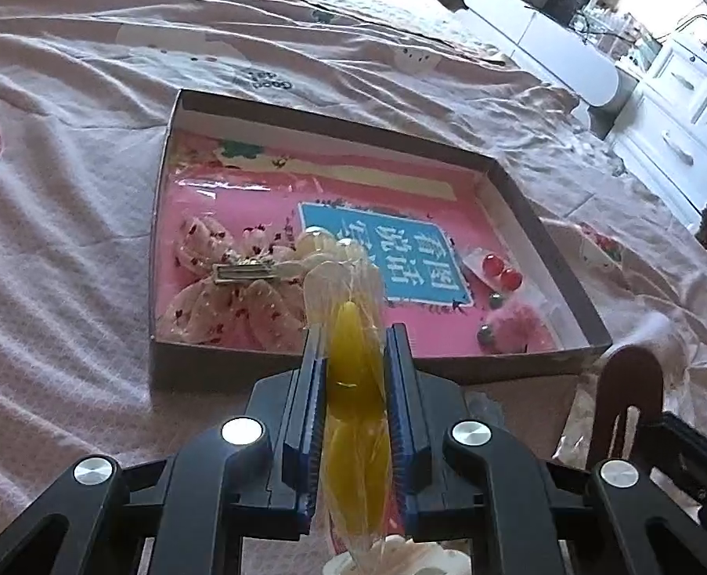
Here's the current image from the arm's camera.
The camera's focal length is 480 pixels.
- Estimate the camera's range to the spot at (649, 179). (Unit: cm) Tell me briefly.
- 132.5 centimetres.
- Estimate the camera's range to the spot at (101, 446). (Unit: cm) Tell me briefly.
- 17.6 centimetres.
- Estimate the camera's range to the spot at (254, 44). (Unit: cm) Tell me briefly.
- 48.8 centimetres.
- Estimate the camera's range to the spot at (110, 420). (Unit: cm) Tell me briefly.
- 18.5 centimetres.
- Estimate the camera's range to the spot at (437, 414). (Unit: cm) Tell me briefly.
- 8.8 centimetres.
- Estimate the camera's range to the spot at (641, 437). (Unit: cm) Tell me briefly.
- 16.7 centimetres.
